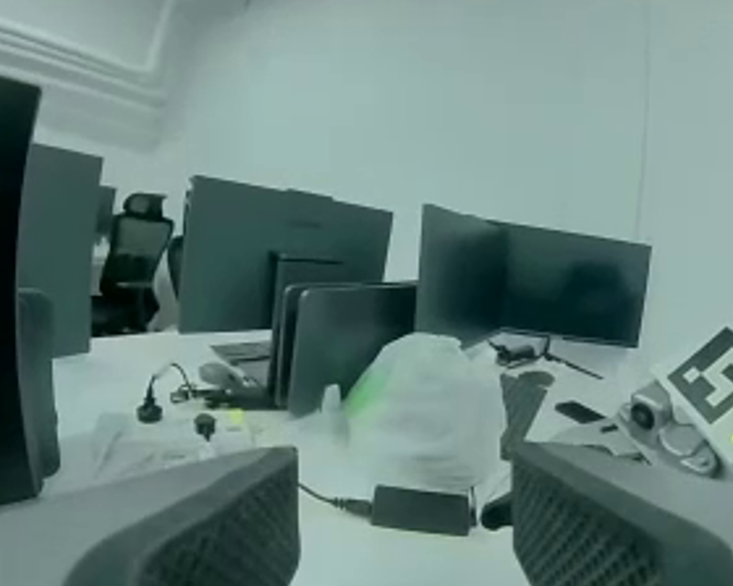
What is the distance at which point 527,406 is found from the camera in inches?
34.48

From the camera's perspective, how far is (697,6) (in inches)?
37.87

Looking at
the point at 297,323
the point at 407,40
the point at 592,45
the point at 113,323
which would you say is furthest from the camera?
the point at 113,323

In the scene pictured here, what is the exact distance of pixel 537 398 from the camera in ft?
3.046

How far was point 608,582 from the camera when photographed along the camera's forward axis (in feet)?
0.203

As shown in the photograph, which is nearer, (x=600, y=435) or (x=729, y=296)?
(x=600, y=435)

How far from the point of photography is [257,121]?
2468 millimetres

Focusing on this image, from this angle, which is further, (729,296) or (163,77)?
(163,77)

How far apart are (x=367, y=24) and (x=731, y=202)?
1984 millimetres

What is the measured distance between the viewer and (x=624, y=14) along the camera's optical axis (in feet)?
3.747

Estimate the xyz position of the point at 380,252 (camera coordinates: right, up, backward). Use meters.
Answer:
(0.038, 0.109, -1.059)

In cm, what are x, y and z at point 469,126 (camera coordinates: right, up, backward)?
(44.2, 72.5, -157.8)

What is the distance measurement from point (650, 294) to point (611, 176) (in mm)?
458

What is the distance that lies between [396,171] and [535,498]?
6.022 ft

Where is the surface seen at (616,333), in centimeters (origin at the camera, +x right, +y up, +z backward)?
(84.3, -15.4, -118.4)

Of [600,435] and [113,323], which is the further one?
[113,323]

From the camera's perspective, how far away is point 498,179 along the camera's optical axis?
1.510 m

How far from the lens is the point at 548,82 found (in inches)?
53.47

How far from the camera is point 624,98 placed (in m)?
1.184

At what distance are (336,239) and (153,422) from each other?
569 millimetres

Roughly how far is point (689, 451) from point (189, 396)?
2.512ft

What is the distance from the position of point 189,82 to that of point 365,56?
6.716ft

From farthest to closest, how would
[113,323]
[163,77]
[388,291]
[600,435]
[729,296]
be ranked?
1. [163,77]
2. [113,323]
3. [729,296]
4. [388,291]
5. [600,435]
